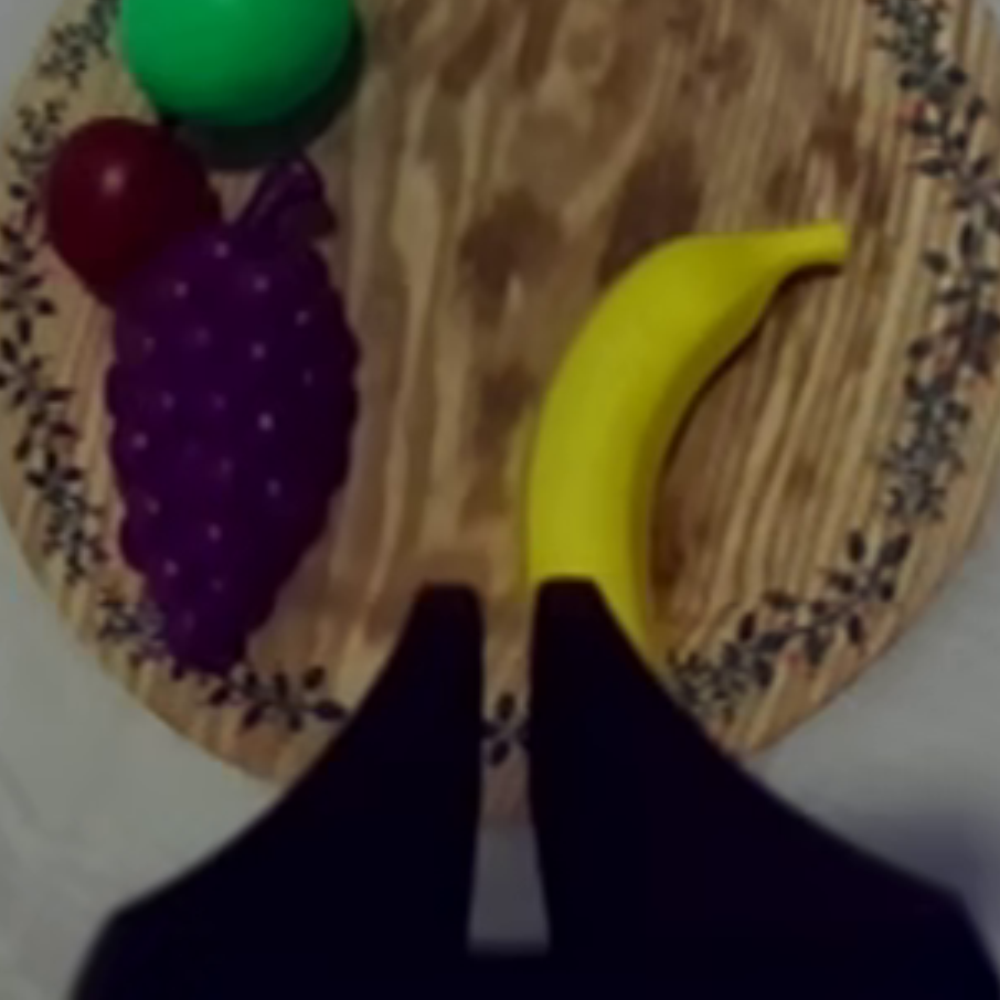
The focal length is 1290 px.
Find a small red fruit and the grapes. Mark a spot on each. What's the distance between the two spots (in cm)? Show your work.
Small red fruit: pixel (124, 197), depth ≈ 36.2 cm
Grapes: pixel (230, 418), depth ≈ 32.9 cm
Difference across the image ≈ 7.5 cm
Depth difference = 36.2 − 32.9 = 3.3 cm
Total distance = √(difference across the image² + depth difference²) = √(7.5² + 3.3²) = 8.2 cm
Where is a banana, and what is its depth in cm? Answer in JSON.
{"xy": [634, 402], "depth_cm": 32.4}
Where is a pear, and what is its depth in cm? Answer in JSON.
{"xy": [240, 18], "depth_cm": 35.5}
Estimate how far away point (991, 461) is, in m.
0.317
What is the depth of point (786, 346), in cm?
34.6
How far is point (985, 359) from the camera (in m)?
0.322
